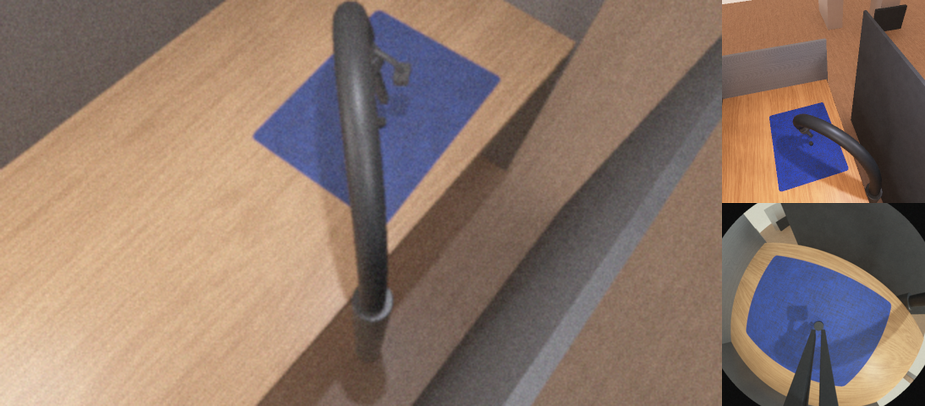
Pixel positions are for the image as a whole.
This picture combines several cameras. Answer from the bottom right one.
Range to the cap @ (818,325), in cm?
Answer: About 19.4 centimeters
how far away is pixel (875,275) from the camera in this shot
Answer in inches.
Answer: About 19.8 inches
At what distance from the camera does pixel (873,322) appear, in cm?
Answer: About 20.3 centimeters
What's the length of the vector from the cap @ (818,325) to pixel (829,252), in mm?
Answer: About 628 millimeters
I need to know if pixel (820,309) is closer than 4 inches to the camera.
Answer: Nope
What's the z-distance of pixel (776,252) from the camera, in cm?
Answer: About 24.1 centimeters
